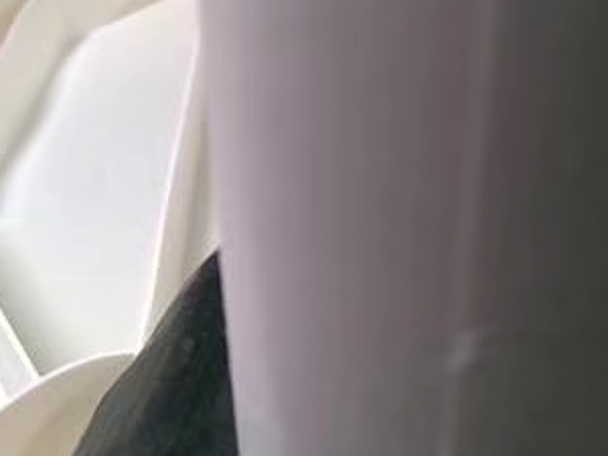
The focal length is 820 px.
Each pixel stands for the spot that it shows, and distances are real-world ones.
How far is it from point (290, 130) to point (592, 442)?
2.9 centimetres

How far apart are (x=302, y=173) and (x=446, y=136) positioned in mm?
11

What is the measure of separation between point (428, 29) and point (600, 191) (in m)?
0.014

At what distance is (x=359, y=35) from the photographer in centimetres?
4.9

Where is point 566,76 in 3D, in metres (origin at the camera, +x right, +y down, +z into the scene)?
(0.015, -0.009, 0.044)

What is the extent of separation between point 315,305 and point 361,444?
11 millimetres

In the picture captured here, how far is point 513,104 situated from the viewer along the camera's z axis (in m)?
0.046

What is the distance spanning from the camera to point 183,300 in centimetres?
7.4

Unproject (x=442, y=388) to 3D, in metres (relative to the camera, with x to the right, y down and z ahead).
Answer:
(0.009, 0.011, 0.056)

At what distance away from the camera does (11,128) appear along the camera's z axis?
25.6 cm

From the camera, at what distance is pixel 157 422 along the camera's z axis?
0.067 m

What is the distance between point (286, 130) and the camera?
0.180 feet

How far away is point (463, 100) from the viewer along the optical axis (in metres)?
0.047

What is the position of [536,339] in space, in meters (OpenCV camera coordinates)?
(0.015, 0.007, 0.052)

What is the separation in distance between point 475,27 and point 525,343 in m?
0.021

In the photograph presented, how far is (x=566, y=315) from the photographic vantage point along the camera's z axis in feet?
0.167

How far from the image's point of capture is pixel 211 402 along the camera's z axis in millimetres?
68
